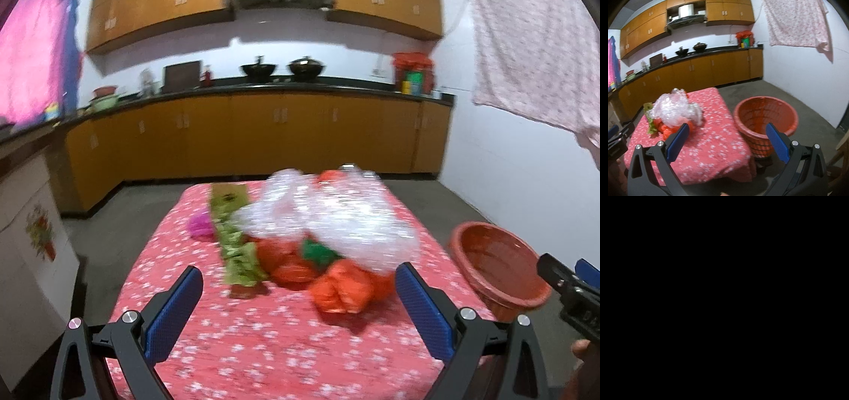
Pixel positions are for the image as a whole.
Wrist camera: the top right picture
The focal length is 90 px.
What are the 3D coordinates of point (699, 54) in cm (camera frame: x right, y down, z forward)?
(-52.7, -80.4, 150.0)

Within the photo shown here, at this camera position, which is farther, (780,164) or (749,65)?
(749,65)

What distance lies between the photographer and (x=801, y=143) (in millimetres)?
587

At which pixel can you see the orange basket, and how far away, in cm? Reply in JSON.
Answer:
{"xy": [764, 117], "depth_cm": 48.8}

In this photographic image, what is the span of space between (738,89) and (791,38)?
135.1 centimetres

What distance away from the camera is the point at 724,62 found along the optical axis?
1.691 m

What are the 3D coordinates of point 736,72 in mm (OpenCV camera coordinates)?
(170, -534, 1841)

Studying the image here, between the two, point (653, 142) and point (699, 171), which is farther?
point (653, 142)

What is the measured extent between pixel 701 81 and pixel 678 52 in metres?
0.787

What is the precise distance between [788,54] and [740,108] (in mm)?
1380

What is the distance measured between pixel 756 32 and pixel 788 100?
168.2 cm

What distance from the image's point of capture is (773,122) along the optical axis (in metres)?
0.454

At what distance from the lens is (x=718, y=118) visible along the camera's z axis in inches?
14.33

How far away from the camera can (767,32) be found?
1373 millimetres

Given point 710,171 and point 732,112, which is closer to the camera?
point 710,171

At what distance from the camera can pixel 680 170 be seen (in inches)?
6.71

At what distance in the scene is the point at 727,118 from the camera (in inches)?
14.02

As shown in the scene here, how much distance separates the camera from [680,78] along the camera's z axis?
158.3 centimetres
